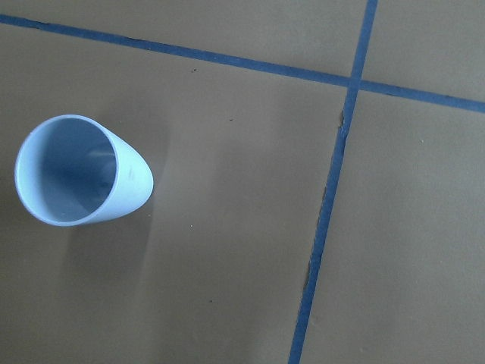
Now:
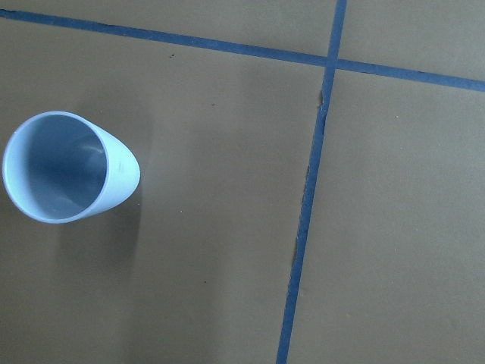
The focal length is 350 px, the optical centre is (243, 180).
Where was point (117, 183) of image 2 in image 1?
[126, 189]
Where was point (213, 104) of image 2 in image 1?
[231, 119]
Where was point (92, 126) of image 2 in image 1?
[106, 131]
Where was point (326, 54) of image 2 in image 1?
[349, 75]
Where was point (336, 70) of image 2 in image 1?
[359, 91]
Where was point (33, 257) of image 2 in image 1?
[41, 262]
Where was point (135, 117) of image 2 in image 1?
[153, 129]
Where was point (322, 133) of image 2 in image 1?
[341, 154]
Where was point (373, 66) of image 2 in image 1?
[398, 88]
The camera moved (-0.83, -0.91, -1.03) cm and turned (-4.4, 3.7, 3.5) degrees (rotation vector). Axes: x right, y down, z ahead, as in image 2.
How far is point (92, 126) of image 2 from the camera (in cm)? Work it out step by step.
Same point in image 1: (106, 131)
Lens distortion: small
Without the rotation = (106, 131) rotated by (4.4, -3.7, -3.5) degrees = (73, 111)
Parallax in x = 73 - 92 = -19 px
Pixels from centre = 73 - 243 = -170 px
Depth = (focal length × move right - pixels from centre × move ahead) / parallax = (350 × (-0.83) - (-170) × (-1.03)) / (-19) = (-290.5 - 175.1) / (-19) = -465.6 / (-19) = 24.5 cm
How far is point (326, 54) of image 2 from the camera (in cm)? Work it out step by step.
Same point in image 1: (349, 75)
Lens distortion: small
Without the rotation = (349, 75) rotated by (4.4, -3.7, -3.5) degrees = (320, 41)
Parallax in y = 41 - 54 = -13 px
Pixels from centre = 41 - 180 = -139 px
Depth = (focal length × move down - pixels from centre × move ahead) / parallax = (350 × (-0.91) - (-139) × (-1.03)) / (-13) = (-318.5 - 143.17) / (-13) = -461.67 / (-13) = 35.5 cm
